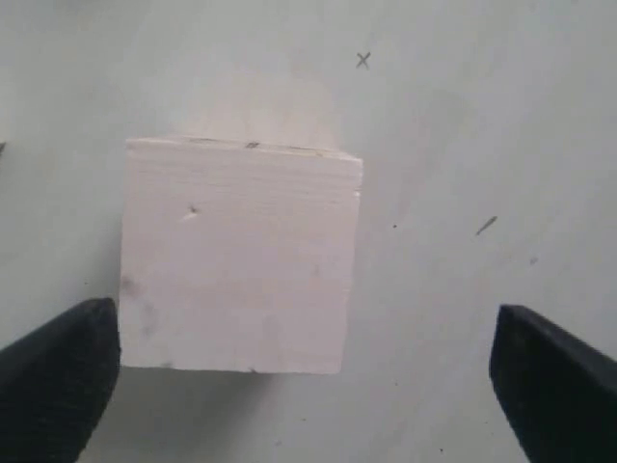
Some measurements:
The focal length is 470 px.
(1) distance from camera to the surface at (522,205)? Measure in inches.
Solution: ~9.7 inches
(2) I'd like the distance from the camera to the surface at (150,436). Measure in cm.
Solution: ~25.9 centimeters
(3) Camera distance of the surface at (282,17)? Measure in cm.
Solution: ~22.7 centimeters
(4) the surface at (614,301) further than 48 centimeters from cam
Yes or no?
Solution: No
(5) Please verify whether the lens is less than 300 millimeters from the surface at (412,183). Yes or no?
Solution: Yes
